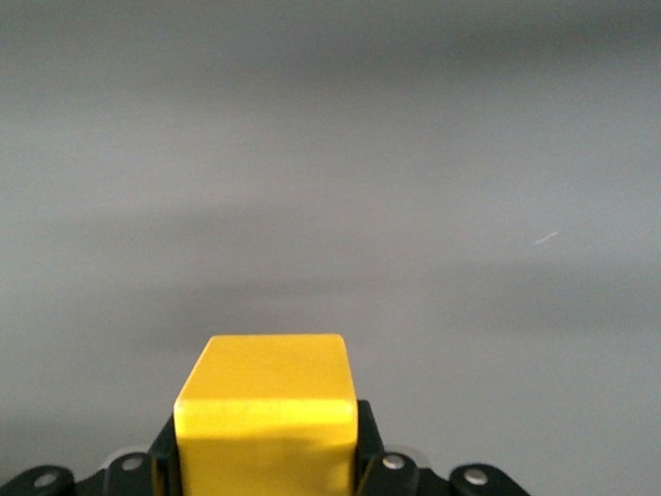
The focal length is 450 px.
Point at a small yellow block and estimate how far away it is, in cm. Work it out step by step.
Pixel: (266, 408)
Endpoints: (178, 441), (356, 441)
Size in pixels = 356 − 178 = 178 px
True size ≈ 5.0 cm
Depth = focal length × true size / size in pixels = 450 × 5.0 / 178 = 12.6 cm
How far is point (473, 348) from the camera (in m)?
0.364
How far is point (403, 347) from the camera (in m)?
0.372
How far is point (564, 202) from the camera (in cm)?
31.8
